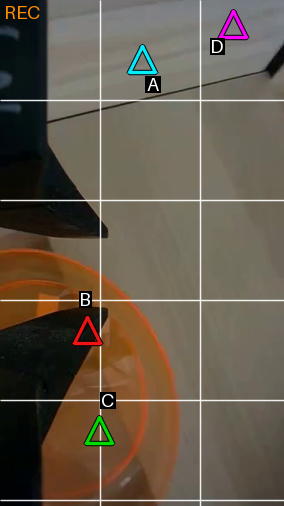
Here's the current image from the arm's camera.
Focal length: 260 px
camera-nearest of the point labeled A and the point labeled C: The point labeled C
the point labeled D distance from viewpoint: 10.1 in
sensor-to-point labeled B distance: 3.3 in
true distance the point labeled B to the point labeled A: 9.3 in
